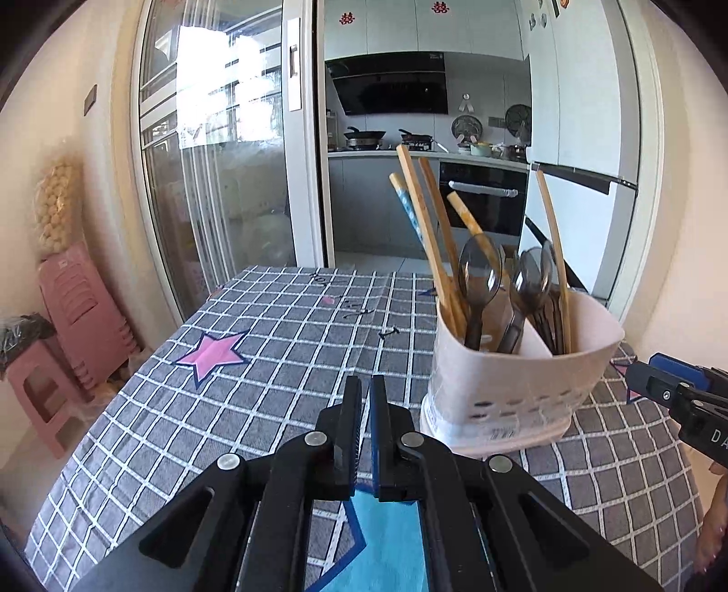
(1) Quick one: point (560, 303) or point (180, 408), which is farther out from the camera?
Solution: Point (180, 408) is further.
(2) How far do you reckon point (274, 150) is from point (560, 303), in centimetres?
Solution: Roughly 57.3 cm in a straight line.
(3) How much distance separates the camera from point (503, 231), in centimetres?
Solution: About 170.4 cm.
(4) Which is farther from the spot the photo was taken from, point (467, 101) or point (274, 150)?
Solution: It would be point (467, 101).
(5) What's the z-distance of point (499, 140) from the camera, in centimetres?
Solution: I'd estimate 175.9 cm.
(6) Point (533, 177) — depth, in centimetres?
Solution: I'd say 102.9 cm.
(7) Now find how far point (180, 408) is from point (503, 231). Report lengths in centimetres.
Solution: Best guess: 195.5 cm.
